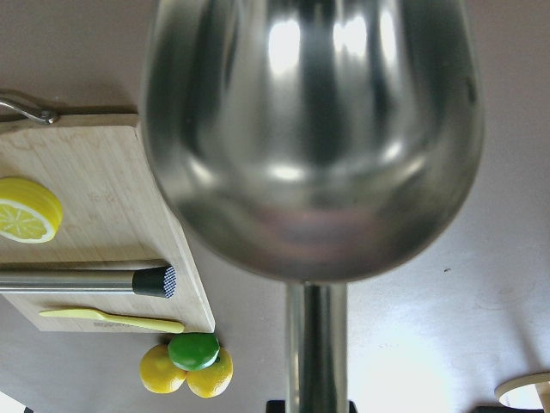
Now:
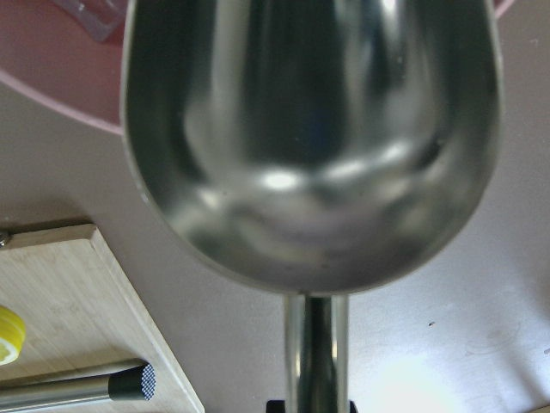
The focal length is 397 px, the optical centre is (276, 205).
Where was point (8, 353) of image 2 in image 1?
[45, 231]
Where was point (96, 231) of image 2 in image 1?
[140, 122]
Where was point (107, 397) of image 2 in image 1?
[131, 290]
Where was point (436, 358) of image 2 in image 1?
[443, 306]
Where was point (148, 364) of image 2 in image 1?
[171, 266]
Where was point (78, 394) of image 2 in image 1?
[104, 283]
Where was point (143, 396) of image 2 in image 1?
[164, 293]
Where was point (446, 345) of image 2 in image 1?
[456, 294]
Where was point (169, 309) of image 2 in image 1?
hidden
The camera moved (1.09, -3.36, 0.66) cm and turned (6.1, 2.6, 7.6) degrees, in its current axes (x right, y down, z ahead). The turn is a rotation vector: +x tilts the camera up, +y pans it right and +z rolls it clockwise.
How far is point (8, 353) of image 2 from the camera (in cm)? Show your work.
In image 1: (45, 231)
Lens distortion: small
Corrected for the turn = (45, 231) rotated by (-6.1, -2.6, -7.6) degrees = (25, 308)
Disparity in y = 308 - 353 = -45 px
Pixels from centre = 308 - 205 = 103 px
Depth = (focal length × move down - pixels from centre × move ahead) / disparity = (397 × (-3.36) - 103 × 0.66) / (-45) = (-1333.92 - 67.98) / (-45) = -1401.9 / (-45) = 31.2 cm
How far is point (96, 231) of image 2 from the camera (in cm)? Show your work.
In image 1: (140, 122)
Lens distortion: small
Corrected for the turn = (140, 122) rotated by (-6.1, -2.6, -7.6) degrees = (115, 184)
Disparity in y = 184 - 231 = -47 px
Pixels from centre = 184 - 205 = -21 px
Depth = (focal length × move down - pixels from centre × move ahead) / disparity = (397 × (-3.36) - (-21) × 0.66) / (-47) = (-1333.92 - (-13.86)) / (-47) = -1320.06 / (-47) = 28.1 cm
